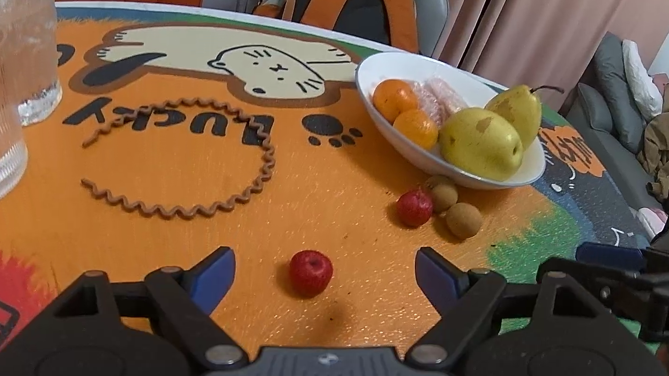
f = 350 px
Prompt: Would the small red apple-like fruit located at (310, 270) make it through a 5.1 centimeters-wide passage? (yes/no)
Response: yes

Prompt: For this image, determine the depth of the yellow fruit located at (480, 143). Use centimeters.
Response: 25.3 centimeters

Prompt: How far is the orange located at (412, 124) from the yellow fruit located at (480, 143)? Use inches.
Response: 2.2 inches

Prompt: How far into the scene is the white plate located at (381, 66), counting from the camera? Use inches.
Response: 13.7 inches

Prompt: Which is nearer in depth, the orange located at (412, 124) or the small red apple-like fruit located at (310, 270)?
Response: the small red apple-like fruit

